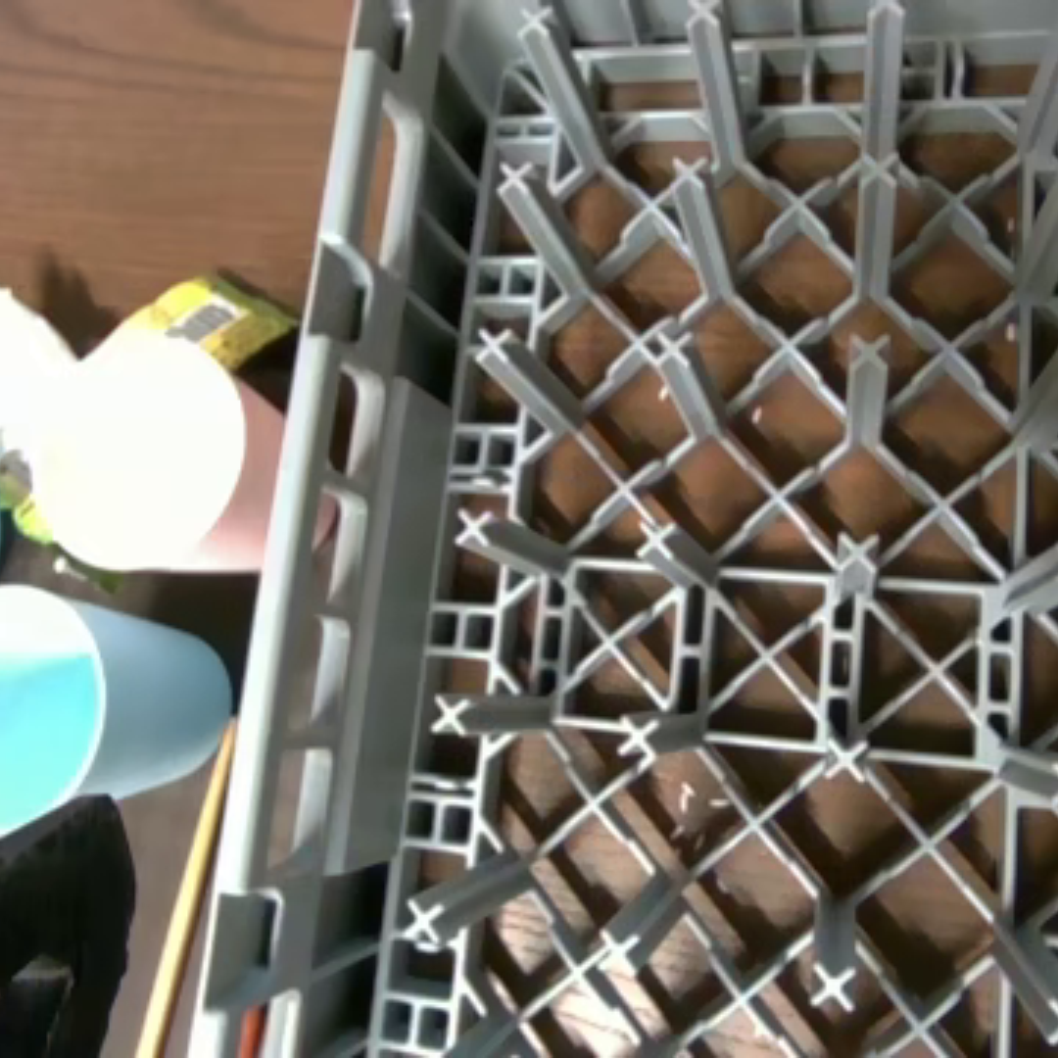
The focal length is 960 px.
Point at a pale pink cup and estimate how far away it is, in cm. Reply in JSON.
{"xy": [160, 451], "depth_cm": 30.3}
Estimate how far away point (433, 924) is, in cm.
24.9
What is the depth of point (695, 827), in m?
0.327
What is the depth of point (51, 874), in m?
0.078
